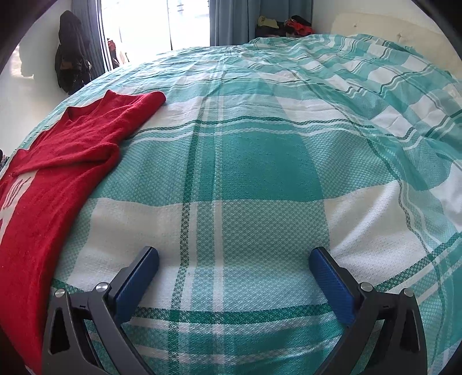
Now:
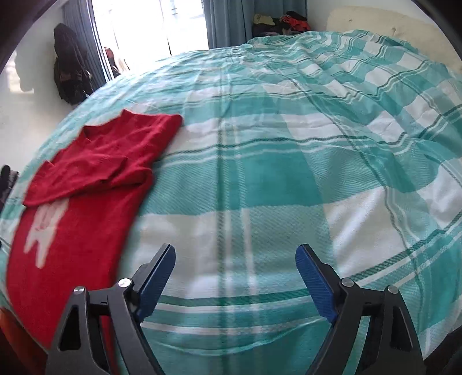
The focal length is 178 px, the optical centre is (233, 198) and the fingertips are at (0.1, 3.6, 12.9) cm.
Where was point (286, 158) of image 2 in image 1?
[279, 140]
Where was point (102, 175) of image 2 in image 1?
[69, 151]
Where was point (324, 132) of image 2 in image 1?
[326, 116]
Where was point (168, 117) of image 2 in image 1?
[148, 94]
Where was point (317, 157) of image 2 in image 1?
[318, 141]
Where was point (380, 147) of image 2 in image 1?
[389, 138]
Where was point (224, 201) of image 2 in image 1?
[193, 189]
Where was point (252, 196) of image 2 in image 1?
[230, 184]
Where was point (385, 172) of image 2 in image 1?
[398, 163]
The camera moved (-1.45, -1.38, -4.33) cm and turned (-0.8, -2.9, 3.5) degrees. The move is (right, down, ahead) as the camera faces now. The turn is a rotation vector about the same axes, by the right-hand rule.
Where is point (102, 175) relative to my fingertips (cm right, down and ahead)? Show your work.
Same point in image 1: (69, 151)
Lens distortion: too large to triangulate
Estimated depth ≈ 19.6 cm
Right of the camera ≈ -18.2 cm
Down from the camera ≈ -3.2 cm
From the fingertips = (right, down, depth) − fingertips = (-18.2, -3.2, 19.6) − (0.1, 3.6, 12.9) = (-18.3, -6.8, 6.7) cm
Between the fingers? no
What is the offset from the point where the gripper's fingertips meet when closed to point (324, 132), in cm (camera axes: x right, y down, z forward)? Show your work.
Same point in image 1: (326, 116)
Lens distortion: too large to triangulate
Estimated depth ≈ 21.2 cm
Right of the camera ≈ 12.7 cm
Down from the camera ≈ -9.1 cm
From the fingertips = (right, down, depth) − fingertips = (12.7, -9.1, 21.2) − (0.1, 3.6, 12.9) = (12.6, -12.7, 8.3) cm
Between the fingers? no
